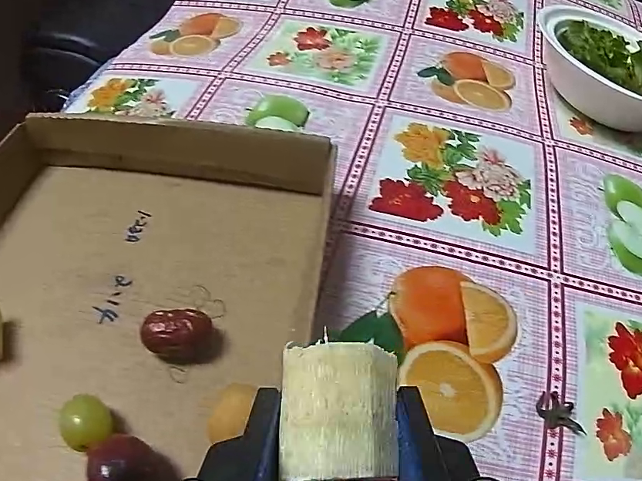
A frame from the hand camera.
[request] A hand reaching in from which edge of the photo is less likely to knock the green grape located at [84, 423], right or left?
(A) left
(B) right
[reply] (B)
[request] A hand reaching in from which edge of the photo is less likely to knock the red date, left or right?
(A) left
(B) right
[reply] (B)
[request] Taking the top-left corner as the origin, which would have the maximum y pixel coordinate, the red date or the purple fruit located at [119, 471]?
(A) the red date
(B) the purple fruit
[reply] (B)
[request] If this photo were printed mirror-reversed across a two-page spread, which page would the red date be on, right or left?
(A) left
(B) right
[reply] (B)
